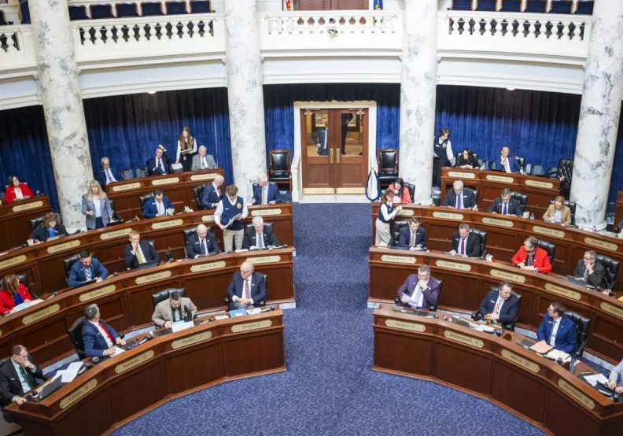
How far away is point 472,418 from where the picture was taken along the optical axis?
7359mm

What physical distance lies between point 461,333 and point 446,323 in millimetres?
209

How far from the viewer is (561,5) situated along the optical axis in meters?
12.1

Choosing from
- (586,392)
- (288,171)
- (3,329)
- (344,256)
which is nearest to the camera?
(586,392)

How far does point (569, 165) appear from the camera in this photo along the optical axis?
1283 cm

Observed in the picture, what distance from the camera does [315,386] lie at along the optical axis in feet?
26.2

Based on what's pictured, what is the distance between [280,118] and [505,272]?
7227 millimetres

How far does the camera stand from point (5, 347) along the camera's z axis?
784cm

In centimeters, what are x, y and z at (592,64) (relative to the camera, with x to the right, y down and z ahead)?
(443, -242, 1047)

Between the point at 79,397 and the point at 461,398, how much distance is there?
4.17m

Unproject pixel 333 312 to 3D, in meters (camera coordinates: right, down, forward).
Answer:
(0.31, 1.35, 9.58)

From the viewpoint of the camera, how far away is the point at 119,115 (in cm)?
1412

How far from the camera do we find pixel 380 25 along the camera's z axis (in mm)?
12262

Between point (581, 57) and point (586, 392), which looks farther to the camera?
point (581, 57)

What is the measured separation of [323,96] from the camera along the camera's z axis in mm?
14366

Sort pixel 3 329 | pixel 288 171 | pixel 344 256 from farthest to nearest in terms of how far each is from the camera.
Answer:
pixel 288 171 → pixel 344 256 → pixel 3 329

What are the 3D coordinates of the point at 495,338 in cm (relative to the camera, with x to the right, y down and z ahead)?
(202, 132, 730)

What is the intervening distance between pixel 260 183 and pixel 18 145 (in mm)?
5410

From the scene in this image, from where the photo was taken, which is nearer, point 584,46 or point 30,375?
point 30,375

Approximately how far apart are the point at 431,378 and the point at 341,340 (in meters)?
1.41

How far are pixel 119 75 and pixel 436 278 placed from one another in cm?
669

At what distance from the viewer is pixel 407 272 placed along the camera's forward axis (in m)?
9.36

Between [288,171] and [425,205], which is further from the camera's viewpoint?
[288,171]
